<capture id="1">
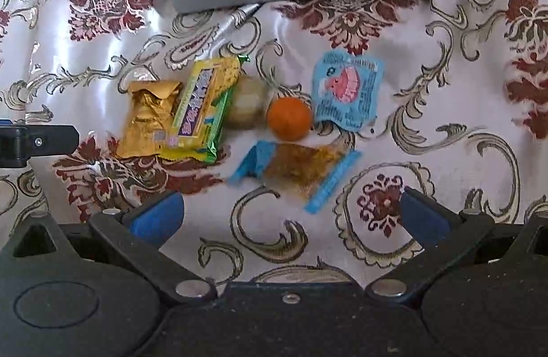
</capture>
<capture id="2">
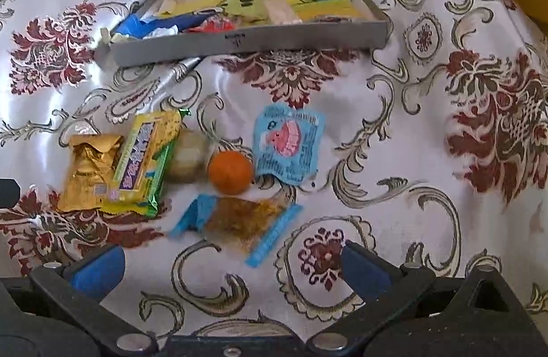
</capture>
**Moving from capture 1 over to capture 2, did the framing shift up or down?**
up

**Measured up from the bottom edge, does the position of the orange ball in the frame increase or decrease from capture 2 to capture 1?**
increase

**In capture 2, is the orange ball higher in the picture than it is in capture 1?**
no

